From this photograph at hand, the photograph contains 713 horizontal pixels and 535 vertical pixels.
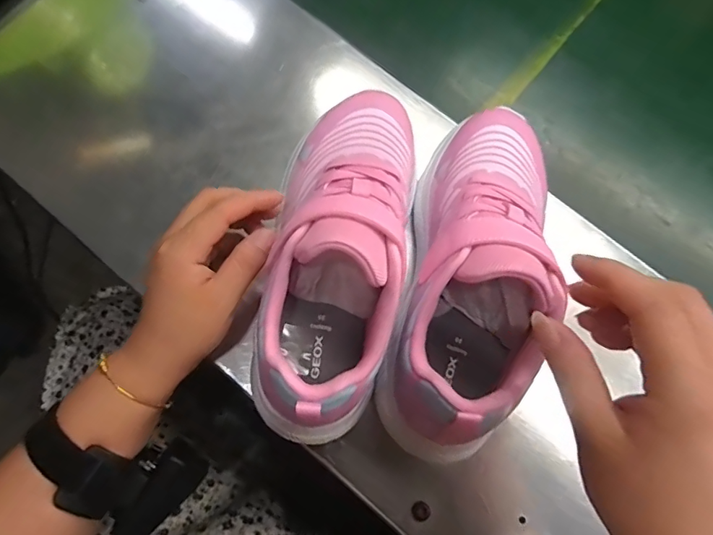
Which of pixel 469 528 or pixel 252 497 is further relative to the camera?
pixel 252 497

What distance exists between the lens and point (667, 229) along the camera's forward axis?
0.418m

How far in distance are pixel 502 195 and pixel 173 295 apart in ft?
0.669

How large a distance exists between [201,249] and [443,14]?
1006 mm

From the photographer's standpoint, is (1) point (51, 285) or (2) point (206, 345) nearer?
(2) point (206, 345)

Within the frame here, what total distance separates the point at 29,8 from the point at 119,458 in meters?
0.386

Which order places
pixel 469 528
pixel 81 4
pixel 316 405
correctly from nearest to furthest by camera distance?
pixel 316 405
pixel 469 528
pixel 81 4

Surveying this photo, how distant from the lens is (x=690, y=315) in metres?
0.197

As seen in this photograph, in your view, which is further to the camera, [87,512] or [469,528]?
[469,528]

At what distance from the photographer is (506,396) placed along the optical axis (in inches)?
9.81

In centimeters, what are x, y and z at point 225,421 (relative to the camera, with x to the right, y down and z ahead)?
(-12.7, 15.0, 46.7)

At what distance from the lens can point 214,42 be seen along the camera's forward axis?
0.407 meters

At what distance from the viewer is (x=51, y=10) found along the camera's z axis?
1.394 feet

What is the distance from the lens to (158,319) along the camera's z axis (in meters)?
0.271

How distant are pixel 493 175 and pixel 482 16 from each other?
2.951 ft

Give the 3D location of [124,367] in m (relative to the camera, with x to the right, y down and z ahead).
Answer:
(-0.134, 0.058, 0.275)

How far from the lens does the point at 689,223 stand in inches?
16.70

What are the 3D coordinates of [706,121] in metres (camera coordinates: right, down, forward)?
(0.323, -0.135, 0.463)

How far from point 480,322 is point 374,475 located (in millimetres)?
124

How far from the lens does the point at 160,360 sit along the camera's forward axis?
0.275 m

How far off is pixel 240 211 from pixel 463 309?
15.6cm

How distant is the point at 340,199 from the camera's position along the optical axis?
0.895 feet

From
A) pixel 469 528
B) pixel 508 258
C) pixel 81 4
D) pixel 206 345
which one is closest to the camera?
pixel 508 258
